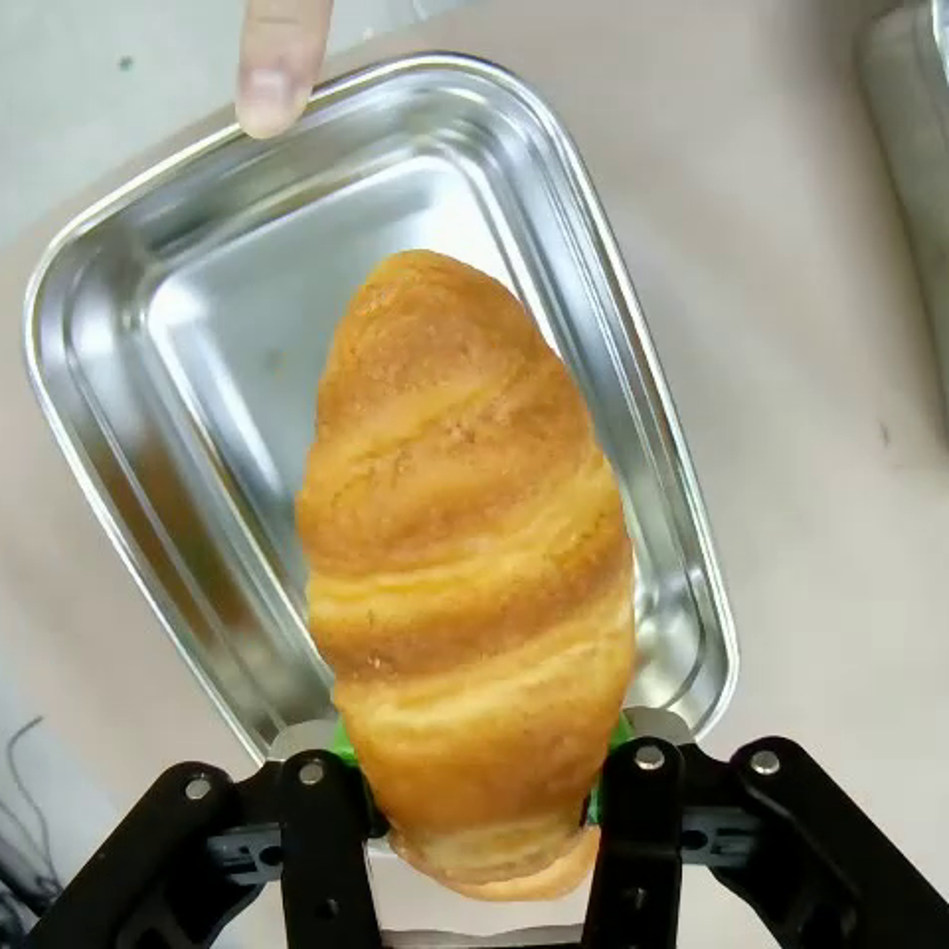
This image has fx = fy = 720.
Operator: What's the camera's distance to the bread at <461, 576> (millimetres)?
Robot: 99 mm, roughly.
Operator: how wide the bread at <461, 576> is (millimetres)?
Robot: 51 mm
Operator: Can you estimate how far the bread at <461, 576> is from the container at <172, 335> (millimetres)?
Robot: Roughly 133 mm.
